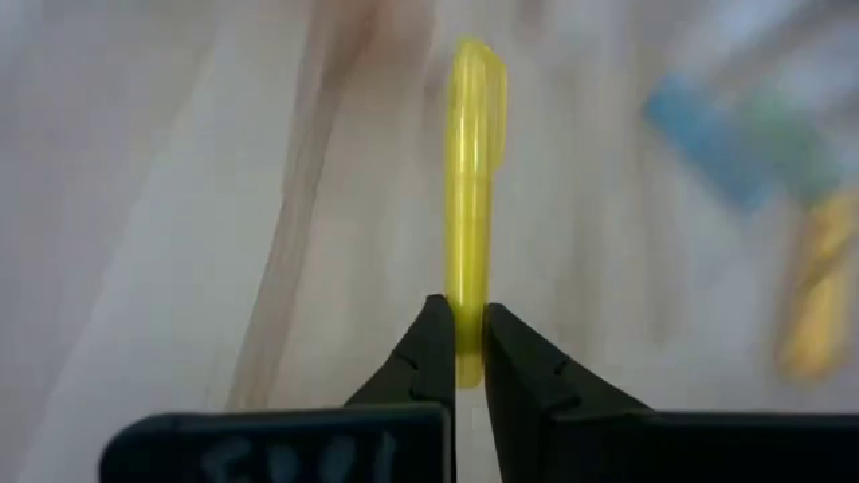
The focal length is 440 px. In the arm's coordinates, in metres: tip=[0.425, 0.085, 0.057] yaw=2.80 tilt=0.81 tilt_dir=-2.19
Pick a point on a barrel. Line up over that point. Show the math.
Barrel: pixel (467, 334)
Where the gripper would land: (427, 352)
Error right in the picture ~ -0.006 m (measured in the arm's xy plane; from this camera angle, the point appears right of the landing spot)
Error up in the picture ~ -0.005 m (measured in the arm's xy plane; from this camera angle, the point appears above the landing spot)
Picture right, in the arm's axes = (cos(yaw), sin(yaw)) = (cos(2.80), sin(2.80)) = (-0.942, 0.335)
Picture up, in the arm's axes = (-sin(yaw), cos(yaw)) = (-0.335, -0.942)
Move = error right * picture right + error up * picture up = -0.006 * (-0.942, 0.335) + (-0.005) * (-0.335, -0.942) = (0.007, 0.003) m
Target = tip + move = (0.425, 0.085) + (0.007, 0.003) = (0.432, 0.088) m
Length of the move = sqrt(0.007**2 + 0.003**2) = 0.008 m
Already lined up (within 0.02 m)? 0.008 < 0.02, so yes
